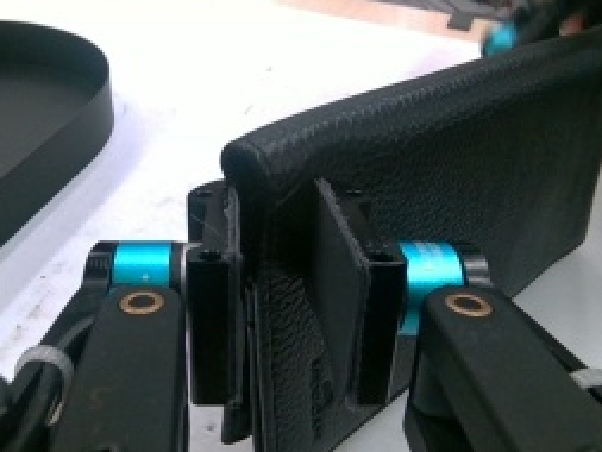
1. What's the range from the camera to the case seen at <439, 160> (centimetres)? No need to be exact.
About 14 centimeters from the camera.
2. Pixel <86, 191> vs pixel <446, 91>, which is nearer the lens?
Pixel <446, 91> is nearer the lens.
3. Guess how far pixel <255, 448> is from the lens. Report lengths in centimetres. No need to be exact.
It's roughly 12 centimeters from the lens.
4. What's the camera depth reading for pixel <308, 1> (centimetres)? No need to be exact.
Maybe 51 centimeters.
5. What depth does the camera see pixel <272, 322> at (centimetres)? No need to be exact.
I'd say 10 centimeters.
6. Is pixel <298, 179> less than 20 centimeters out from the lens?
Yep.
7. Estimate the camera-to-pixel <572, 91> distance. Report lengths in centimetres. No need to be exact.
Looks like 19 centimeters.
